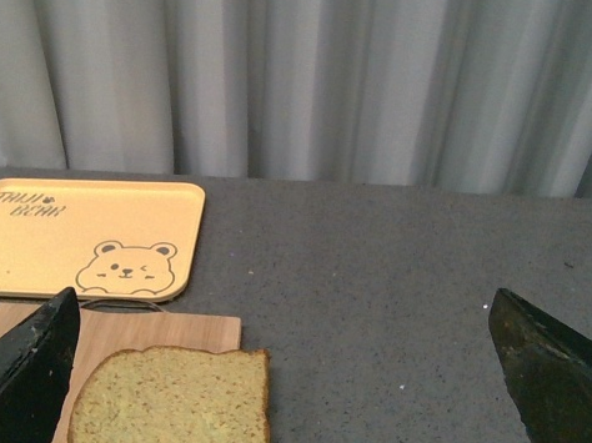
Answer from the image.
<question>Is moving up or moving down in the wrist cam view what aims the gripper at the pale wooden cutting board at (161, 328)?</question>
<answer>Down</answer>
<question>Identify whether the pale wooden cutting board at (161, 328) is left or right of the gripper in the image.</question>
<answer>Left</answer>
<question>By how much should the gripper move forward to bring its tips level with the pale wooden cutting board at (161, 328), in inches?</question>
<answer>Approx. 10.1 inches</answer>
